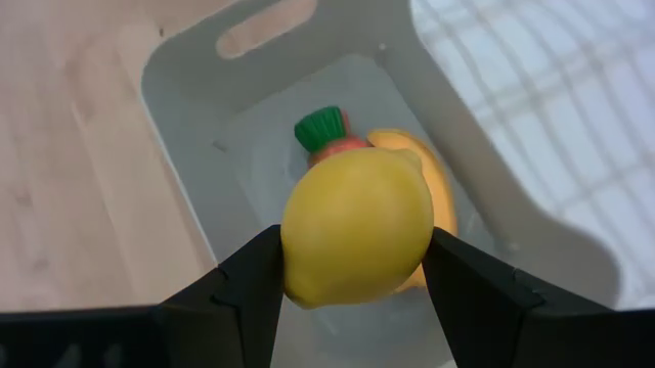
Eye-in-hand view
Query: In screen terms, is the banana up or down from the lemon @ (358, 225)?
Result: Up
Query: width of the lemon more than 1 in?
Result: Yes
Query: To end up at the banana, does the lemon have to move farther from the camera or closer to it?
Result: Farther
